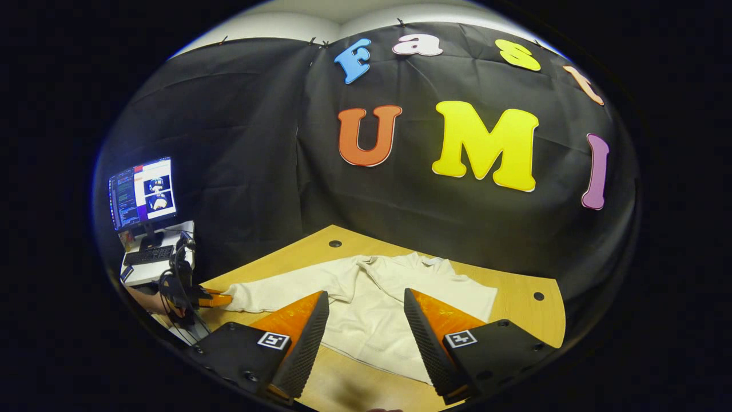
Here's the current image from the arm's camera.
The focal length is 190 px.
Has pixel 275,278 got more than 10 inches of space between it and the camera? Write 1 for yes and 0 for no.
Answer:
1
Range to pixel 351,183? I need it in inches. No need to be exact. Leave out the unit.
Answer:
33
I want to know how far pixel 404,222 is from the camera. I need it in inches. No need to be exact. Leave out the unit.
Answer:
29
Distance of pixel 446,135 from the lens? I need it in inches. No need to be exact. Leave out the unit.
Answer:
21
